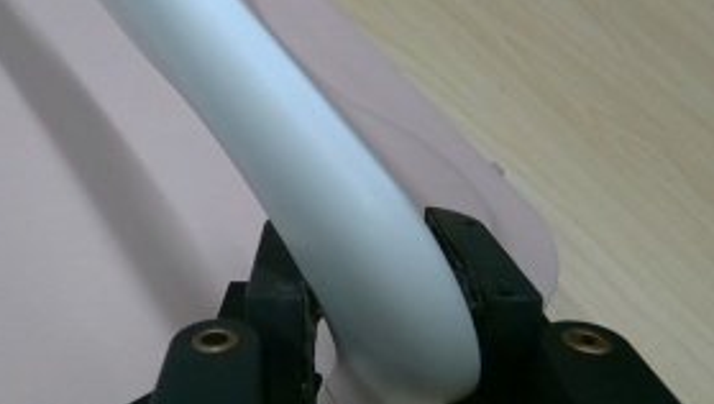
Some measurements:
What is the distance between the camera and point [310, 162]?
73 mm
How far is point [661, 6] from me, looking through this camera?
393 mm
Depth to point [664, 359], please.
295 mm
